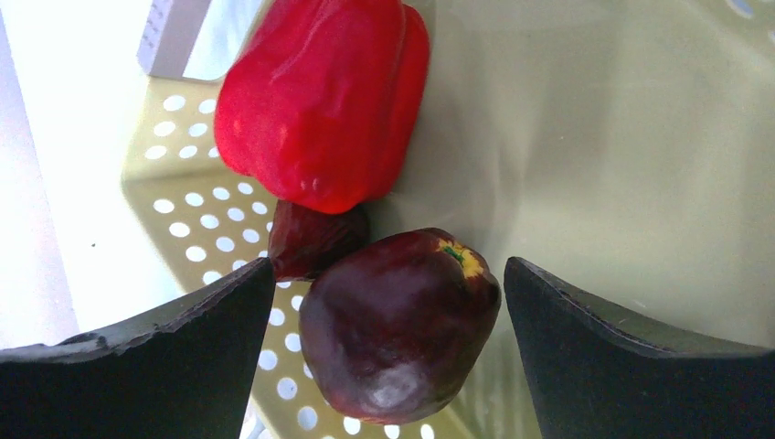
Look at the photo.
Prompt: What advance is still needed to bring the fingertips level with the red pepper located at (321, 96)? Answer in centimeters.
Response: around 3.7 cm

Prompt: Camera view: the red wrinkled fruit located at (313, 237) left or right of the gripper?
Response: left

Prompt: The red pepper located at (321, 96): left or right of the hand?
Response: left

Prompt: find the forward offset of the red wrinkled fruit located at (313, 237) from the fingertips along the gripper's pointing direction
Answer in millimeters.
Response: around 23 mm

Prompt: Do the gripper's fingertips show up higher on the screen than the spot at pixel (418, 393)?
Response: yes

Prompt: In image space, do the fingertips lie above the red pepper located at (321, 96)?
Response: no

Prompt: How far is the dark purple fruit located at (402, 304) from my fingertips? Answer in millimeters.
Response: around 19 mm

